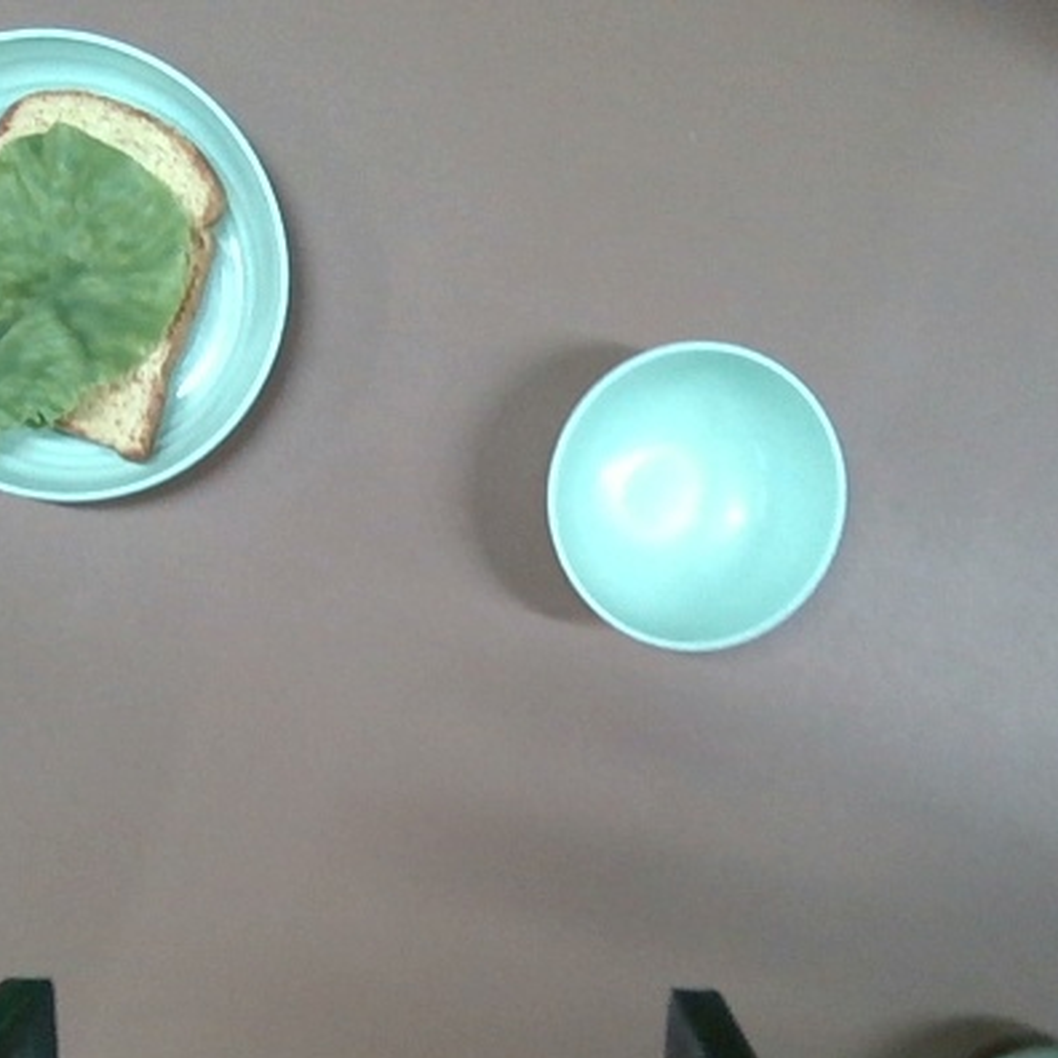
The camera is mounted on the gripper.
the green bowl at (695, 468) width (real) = 136 millimeters
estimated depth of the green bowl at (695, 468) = 500 millimeters
